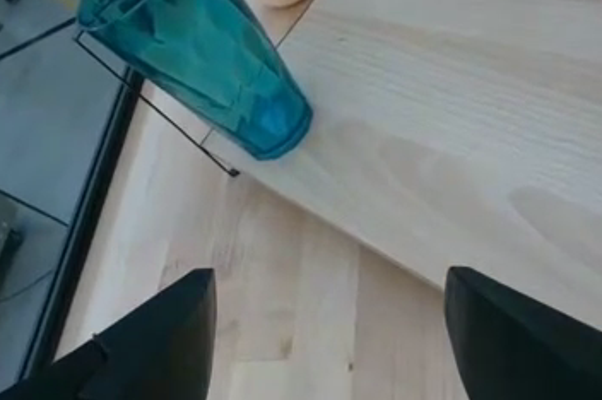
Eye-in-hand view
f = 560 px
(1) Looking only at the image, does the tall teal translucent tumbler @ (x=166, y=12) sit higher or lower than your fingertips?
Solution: higher
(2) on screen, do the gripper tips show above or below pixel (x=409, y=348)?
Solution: above
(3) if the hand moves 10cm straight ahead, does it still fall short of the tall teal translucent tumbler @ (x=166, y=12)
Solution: yes
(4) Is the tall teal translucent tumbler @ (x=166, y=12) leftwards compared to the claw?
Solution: yes
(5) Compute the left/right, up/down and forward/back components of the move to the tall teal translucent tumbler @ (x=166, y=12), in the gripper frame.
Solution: left 7.3cm; up 4.9cm; forward 21.5cm
